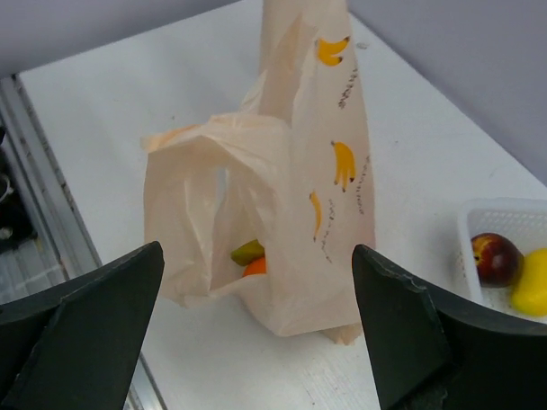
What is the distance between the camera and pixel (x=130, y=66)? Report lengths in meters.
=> 0.704 meters
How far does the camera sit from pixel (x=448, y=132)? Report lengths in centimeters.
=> 66.3 centimeters
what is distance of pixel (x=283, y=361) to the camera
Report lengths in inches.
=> 18.0 inches
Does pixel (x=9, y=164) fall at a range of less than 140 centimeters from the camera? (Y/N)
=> Y
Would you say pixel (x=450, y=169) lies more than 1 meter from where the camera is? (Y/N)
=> N
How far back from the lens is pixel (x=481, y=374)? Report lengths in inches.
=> 2.4 inches
